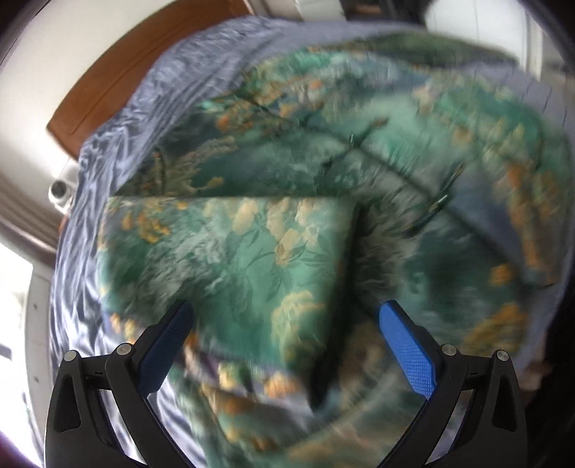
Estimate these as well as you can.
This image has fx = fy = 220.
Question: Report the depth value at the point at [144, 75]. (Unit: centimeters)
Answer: about 102.2 centimeters

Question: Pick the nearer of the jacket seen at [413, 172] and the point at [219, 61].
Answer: the jacket seen at [413, 172]

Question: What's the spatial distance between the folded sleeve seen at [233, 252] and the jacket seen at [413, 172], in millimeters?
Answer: about 159 millimeters

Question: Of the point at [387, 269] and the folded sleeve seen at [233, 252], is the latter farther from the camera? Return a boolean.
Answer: true

